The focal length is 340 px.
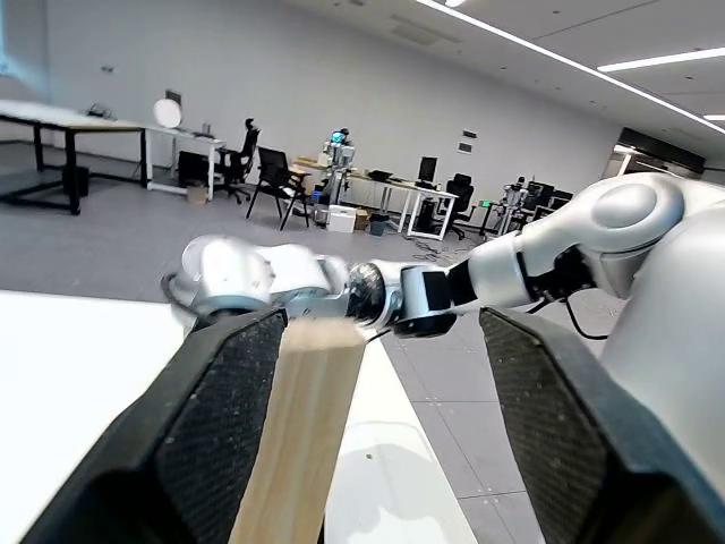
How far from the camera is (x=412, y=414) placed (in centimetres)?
46.6

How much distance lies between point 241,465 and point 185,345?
0.095ft

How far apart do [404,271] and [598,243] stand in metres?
0.16

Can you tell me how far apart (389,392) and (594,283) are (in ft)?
0.98

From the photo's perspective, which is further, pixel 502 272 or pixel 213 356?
pixel 502 272

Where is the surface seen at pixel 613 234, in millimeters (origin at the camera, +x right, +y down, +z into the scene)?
(177, -43, 252)

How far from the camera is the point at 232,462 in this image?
7.0 centimetres

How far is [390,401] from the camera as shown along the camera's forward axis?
47.6cm

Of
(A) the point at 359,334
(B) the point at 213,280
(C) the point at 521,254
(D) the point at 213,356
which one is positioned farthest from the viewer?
(C) the point at 521,254

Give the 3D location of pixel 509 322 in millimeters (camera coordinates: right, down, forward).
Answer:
(33, 7, 81)

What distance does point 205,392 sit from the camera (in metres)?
0.06

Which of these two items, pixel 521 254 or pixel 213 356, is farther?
pixel 521 254

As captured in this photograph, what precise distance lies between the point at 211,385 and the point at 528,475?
0.07 m

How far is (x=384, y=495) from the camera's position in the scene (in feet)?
1.13

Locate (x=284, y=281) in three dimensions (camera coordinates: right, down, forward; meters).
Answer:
(-0.065, -0.009, 0.256)

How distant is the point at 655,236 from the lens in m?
0.24

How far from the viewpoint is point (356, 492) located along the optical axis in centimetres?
33.9

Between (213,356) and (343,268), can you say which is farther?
(343,268)

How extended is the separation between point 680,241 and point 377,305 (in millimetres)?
226

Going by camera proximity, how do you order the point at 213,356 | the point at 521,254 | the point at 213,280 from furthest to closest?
the point at 521,254 → the point at 213,280 → the point at 213,356

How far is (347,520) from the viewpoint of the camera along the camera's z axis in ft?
1.02

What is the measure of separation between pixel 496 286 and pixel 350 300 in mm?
136

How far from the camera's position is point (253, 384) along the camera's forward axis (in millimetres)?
81
